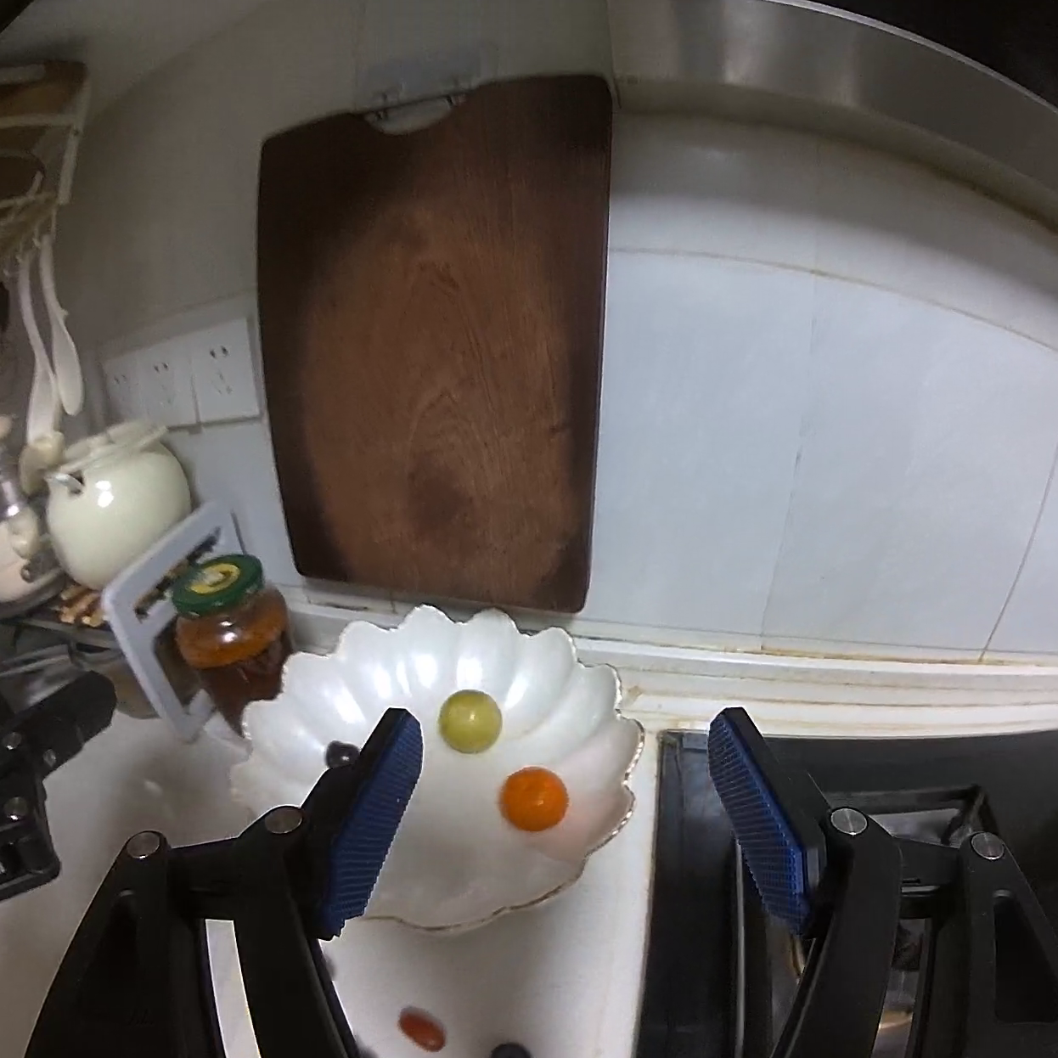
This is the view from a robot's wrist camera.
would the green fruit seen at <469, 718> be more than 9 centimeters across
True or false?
false

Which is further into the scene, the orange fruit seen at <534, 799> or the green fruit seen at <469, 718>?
the green fruit

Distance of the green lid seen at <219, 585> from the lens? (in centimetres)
33.6 centimeters

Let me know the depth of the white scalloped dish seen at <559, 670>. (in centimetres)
41.7 centimeters

